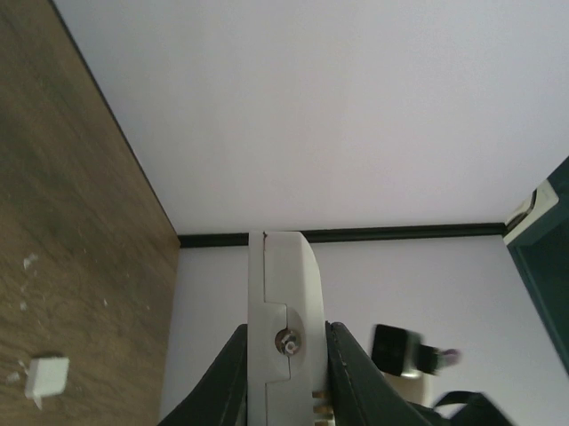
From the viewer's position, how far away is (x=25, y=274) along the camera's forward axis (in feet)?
1.17

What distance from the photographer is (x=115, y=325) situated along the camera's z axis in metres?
0.55

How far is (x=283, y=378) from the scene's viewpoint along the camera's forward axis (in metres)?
0.07

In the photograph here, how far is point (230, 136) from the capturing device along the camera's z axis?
26.53 inches

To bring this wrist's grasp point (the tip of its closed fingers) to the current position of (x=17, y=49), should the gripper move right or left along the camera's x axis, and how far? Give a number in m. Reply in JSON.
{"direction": "left", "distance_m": 0.283}

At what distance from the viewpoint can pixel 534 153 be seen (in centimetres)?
76.5

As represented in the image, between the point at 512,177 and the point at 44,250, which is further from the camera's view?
the point at 512,177

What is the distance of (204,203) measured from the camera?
0.86 metres

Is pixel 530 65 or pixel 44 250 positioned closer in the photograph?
pixel 44 250

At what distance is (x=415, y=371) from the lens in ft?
1.02

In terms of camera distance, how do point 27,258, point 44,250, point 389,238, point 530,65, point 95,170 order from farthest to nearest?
1. point 389,238
2. point 530,65
3. point 95,170
4. point 44,250
5. point 27,258

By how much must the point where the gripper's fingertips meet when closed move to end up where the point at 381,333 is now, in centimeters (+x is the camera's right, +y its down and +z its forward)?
(8.8, 7.6, 23.4)

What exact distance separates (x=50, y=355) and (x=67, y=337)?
1.35 inches

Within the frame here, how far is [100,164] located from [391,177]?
0.60 m

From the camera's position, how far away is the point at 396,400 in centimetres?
5.9

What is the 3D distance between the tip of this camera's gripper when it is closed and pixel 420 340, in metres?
0.27

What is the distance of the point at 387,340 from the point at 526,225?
8.545ft

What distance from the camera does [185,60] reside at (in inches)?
21.03

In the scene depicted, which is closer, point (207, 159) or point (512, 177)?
point (207, 159)

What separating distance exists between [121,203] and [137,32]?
268mm

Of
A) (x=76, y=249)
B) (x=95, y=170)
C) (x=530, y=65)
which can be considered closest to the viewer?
(x=76, y=249)

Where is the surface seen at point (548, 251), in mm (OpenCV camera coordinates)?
(1968, 268, 2598)

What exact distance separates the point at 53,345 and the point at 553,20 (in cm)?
80.6

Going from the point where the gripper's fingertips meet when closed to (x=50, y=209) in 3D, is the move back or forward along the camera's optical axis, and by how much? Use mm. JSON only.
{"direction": "forward", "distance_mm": 304}

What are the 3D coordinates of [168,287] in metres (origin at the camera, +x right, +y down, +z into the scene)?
(-0.282, 0.168, 0.819)

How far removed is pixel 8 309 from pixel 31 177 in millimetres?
138

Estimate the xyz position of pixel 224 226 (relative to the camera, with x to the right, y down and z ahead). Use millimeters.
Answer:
(-174, 29, 953)
